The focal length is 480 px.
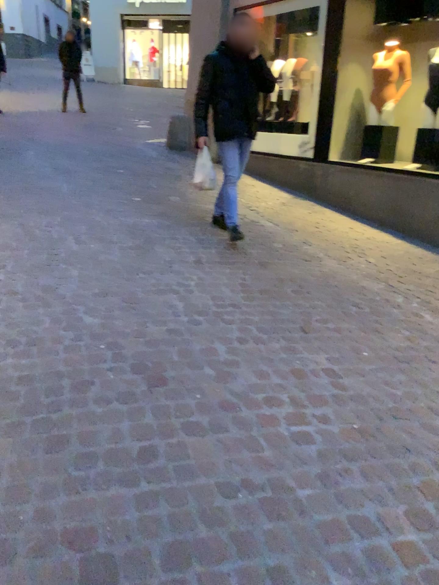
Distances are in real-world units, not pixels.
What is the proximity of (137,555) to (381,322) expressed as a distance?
2198 mm

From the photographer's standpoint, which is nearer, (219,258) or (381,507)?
(381,507)

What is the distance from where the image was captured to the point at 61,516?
1.43 meters

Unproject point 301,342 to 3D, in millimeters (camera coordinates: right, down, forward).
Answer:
(454, 310, 2643)

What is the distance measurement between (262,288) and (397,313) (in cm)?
91

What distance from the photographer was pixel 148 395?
201 cm

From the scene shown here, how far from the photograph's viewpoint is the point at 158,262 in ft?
11.4

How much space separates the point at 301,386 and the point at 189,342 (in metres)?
0.60

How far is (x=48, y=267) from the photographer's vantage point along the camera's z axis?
128 inches

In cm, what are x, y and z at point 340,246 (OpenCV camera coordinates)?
(109, -35, 434)

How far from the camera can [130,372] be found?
7.07 ft

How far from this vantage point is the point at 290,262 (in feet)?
12.6

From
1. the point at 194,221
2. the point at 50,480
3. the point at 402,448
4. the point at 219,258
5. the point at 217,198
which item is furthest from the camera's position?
the point at 194,221

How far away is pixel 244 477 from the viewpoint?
5.40 feet

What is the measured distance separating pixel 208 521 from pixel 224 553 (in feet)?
0.38

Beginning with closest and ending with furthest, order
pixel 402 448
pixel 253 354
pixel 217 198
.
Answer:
pixel 402 448
pixel 253 354
pixel 217 198

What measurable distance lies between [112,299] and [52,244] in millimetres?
1071

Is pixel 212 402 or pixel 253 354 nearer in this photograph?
pixel 212 402

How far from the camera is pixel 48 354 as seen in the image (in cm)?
226

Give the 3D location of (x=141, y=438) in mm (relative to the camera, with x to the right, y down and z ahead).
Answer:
(-280, 556, 1764)

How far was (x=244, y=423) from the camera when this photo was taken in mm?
1918

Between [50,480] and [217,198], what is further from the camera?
[217,198]

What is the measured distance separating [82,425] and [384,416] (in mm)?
1265
